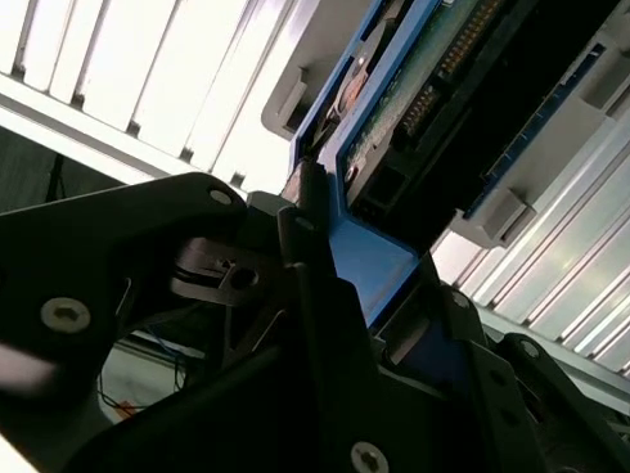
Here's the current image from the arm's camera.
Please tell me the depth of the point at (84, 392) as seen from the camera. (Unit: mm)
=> 68 millimetres
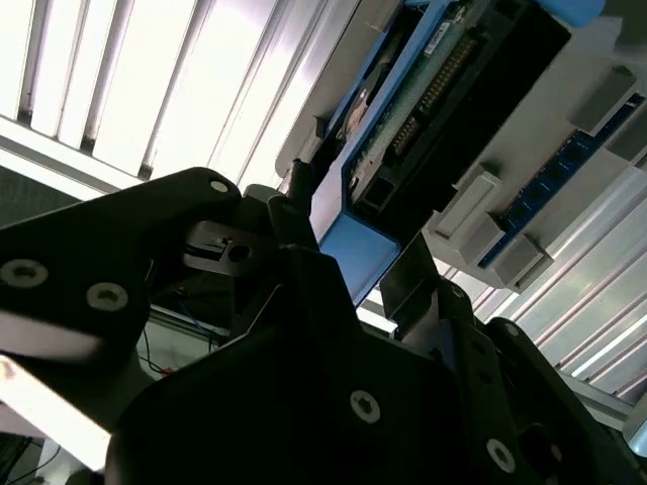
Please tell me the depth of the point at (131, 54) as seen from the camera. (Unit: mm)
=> 236 millimetres
